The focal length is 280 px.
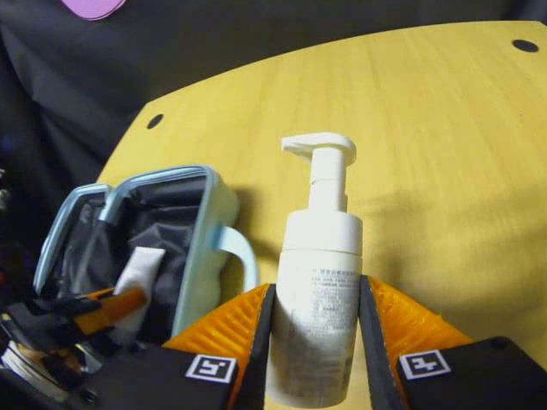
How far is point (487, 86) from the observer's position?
0.692ft

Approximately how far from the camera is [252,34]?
58.2cm

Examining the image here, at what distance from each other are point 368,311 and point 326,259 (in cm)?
3.4

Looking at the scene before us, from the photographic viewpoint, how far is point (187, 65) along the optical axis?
2.173 ft

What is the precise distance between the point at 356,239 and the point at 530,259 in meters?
0.139

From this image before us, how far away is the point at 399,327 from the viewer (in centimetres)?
9.1

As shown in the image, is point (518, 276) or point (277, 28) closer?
point (518, 276)

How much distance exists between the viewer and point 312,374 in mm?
105

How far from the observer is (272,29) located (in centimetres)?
56.7

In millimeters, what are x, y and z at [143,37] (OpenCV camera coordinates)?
(-405, -516, 596)

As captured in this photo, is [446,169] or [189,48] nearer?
[446,169]

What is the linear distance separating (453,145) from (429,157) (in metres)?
0.028

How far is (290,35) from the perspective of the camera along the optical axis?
22.62 inches

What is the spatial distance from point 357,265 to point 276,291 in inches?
1.65

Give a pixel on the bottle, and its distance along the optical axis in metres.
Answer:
[318, 284], 0.121 metres

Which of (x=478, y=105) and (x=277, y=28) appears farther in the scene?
(x=277, y=28)

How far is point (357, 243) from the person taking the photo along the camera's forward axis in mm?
131

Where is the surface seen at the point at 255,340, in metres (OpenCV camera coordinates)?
(-0.009, 0.058, 0.093)
